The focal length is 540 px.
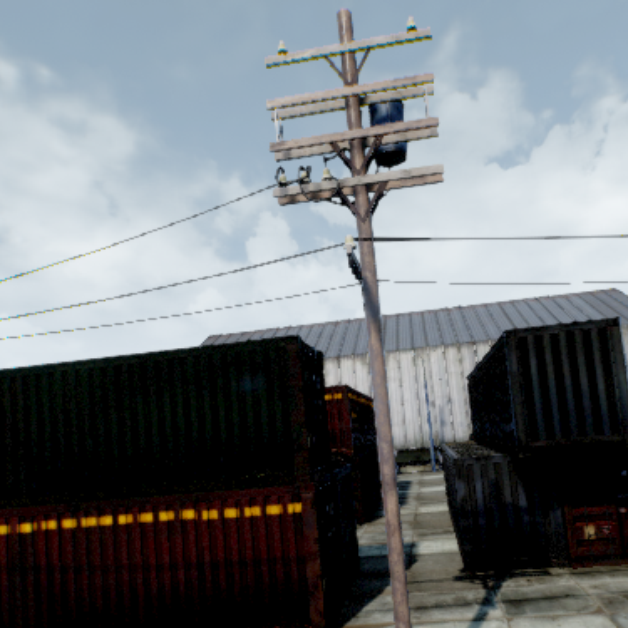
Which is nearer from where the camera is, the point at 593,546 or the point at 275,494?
the point at 275,494

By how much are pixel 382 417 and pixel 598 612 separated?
6.85 m

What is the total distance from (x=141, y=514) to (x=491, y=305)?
54930 mm

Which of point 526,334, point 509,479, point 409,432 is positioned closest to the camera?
point 526,334

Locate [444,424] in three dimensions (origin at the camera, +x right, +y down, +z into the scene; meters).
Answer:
(11.99, 10.10, 46.89)

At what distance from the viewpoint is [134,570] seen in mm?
10768

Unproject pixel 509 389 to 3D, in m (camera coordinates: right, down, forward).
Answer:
(4.72, 1.82, 12.33)

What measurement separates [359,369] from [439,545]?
34.6 metres

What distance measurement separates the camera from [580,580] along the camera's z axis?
37.3ft

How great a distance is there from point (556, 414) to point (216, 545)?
806 cm

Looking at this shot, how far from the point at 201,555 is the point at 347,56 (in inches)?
365

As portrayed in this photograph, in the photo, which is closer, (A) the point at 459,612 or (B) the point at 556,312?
(A) the point at 459,612

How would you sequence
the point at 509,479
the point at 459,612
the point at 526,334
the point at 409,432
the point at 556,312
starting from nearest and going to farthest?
the point at 459,612 < the point at 526,334 < the point at 509,479 < the point at 409,432 < the point at 556,312

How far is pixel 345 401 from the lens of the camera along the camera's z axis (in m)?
22.6

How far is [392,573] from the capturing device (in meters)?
6.51

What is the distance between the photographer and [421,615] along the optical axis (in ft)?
33.9

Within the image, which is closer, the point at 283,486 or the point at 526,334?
the point at 283,486

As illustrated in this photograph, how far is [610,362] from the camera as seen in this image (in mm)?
11805

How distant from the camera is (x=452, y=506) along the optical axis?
61.6ft

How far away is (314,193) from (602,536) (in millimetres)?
11181

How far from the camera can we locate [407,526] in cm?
2024

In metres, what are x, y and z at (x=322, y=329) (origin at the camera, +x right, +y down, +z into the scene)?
(1.23, 2.00, 62.31)

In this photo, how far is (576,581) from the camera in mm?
11275
